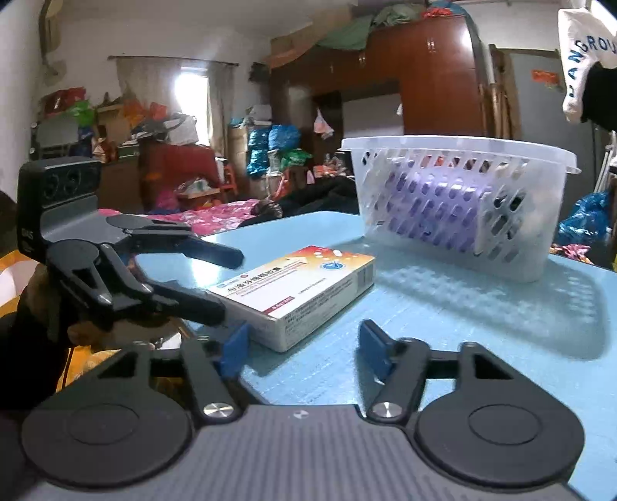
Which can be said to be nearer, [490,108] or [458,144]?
[458,144]

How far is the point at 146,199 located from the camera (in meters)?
2.690

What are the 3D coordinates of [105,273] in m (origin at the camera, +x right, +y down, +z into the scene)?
(-0.129, 0.010, 0.154)

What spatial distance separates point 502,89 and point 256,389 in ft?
10.107

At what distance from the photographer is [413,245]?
1.008 ft

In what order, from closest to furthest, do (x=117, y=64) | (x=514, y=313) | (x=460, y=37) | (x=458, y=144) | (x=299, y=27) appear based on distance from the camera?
(x=514, y=313) → (x=458, y=144) → (x=460, y=37) → (x=117, y=64) → (x=299, y=27)

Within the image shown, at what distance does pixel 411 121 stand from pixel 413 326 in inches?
104.03

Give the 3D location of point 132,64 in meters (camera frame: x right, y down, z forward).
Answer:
(-2.085, -2.335, 2.395)

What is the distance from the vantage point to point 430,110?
2.115 metres

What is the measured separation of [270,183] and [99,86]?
2.464 metres

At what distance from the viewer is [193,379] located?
0.237 feet

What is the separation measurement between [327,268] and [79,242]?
7.13 inches

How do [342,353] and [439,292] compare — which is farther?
[439,292]

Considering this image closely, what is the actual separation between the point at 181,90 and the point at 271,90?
47.51 inches

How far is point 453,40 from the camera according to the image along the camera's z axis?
1694 millimetres

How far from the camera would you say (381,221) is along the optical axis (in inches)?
13.24

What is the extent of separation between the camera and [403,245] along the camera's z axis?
319 millimetres

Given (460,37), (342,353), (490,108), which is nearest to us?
(342,353)

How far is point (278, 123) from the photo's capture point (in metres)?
3.496

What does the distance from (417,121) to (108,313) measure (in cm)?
270.6

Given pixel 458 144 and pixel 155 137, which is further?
pixel 155 137

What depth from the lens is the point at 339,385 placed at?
0.120 m

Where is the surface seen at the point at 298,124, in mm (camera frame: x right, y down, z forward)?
(-88, -1635, 3254)
